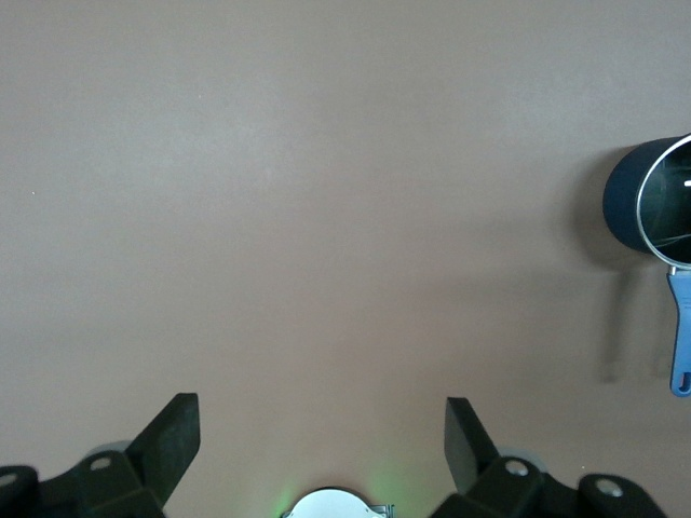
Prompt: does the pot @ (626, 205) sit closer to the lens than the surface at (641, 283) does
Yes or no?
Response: Yes

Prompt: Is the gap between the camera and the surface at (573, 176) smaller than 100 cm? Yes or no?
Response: Yes

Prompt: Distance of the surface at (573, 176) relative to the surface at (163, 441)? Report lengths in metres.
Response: About 0.621 m

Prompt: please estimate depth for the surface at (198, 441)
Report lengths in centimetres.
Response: About 15.5 cm

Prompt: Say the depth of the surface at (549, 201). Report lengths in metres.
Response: About 0.594 m

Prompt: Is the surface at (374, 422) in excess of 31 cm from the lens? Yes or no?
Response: Yes

